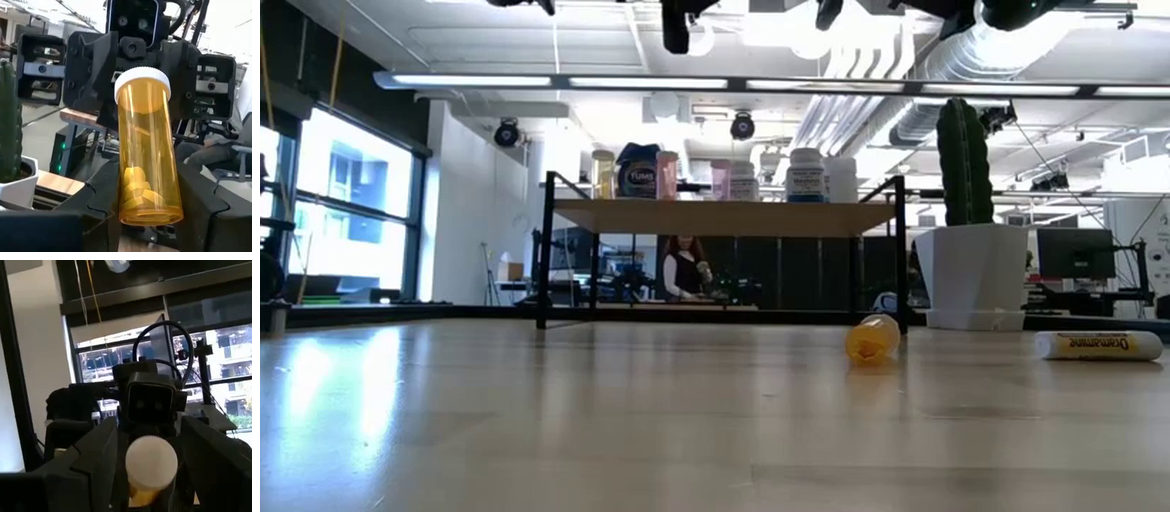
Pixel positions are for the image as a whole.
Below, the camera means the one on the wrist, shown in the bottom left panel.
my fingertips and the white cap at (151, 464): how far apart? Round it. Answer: 0.02 m
